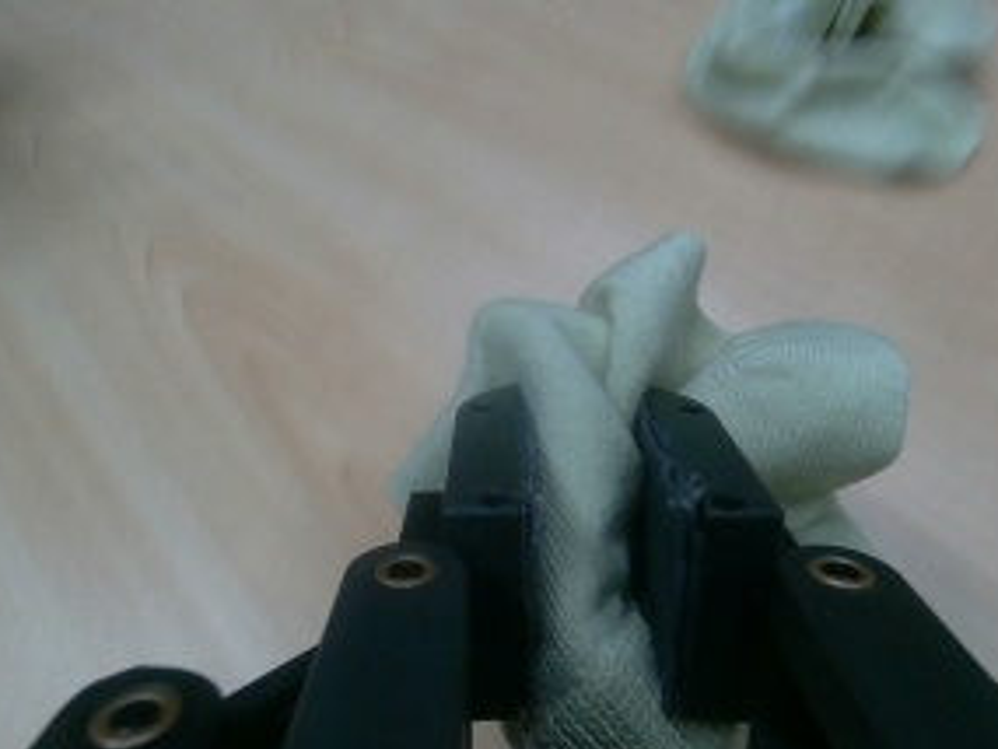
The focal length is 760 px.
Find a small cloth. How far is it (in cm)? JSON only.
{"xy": [835, 78], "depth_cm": 22.5}
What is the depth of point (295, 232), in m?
0.250
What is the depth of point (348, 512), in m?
0.186
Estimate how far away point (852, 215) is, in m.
0.224
